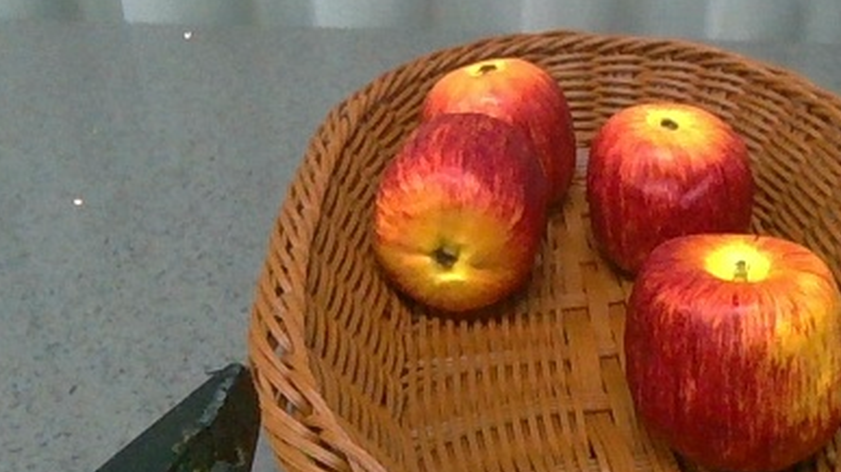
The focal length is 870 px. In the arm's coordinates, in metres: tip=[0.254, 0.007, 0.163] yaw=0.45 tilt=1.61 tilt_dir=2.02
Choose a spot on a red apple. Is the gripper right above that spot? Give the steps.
Red apple: pixel (735, 344)
Spot straight below the gripper: below the image
Error right in the image ≈ 0.049 m
Error up in the image ≈ 0.111 m
Image right, in the arm's axes = (cos(yaw), sin(yaw)) = (cos(0.45), sin(0.45)) = (0.900, 0.435)
Image up, in the arm's axes = (-sin(yaw), cos(yaw)) = (-0.435, 0.900)
Move = error right × image right + error up × image up = 0.049 × (0.900, 0.435) + 0.111 × (-0.435, 0.900) = (-0.004, 0.121) m
New position = tip + move = (0.254, 0.007) + (-0.004, 0.121) = (0.250, 0.128) m
Length of the move = √((-0.004)² + 0.121²) = 0.121 m
Lined up (within 0.02 m)? 0.121 ≥ 0.02, so no
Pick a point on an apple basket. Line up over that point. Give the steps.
Apple basket: pixel (474, 444)
Spot straight below the gripper: below the image
Error right in the image ≈ -0.023 m
Error up in the image ≈ 0.130 m
Image right, in the arm's axes = (cos(yaw), sin(yaw)) = (cos(0.45), sin(0.45)) = (0.900, 0.435)
Image up, in the arm's axes = (-sin(yaw), cos(yaw)) = (-0.435, 0.900)
Move = error right × image right + error up × image up = -0.023 × (0.900, 0.435) + 0.130 × (-0.435, 0.900) = (-0.077, 0.107) m
New position = tip + move = (0.254, 0.007) + (-0.077, 0.107) = (0.177, 0.114) m
Length of the move = √((-0.077)² + 0.107²) = 0.132 m
Lined up to begin with (within 0.02 m)? 0.132 ≥ 0.02, so no
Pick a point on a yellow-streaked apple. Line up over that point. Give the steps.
Yellow-streaked apple: pixel (459, 192)
Spot straight below the gripper: below the image
Error right in the image ≈ -0.031 m
Error up in the image ≈ 0.191 m
Image right, in the arm's axes = (cos(yaw), sin(yaw)) = (cos(0.45), sin(0.45)) = (0.900, 0.435)
Image up, in the arm's axes = (-sin(yaw), cos(yaw)) = (-0.435, 0.900)
Move = error right × image right + error up × image up = -0.031 × (0.900, 0.435) + 0.191 × (-0.435, 0.900) = (-0.111, 0.158) m
New position = tip + move = (0.254, 0.007) + (-0.111, 0.158) = (0.143, 0.165) m
Length of the move = √((-0.111)² + 0.158²) = 0.193 m
Lined up to begin with (within 0.02 m)? 0.193 ≥ 0.02, so no
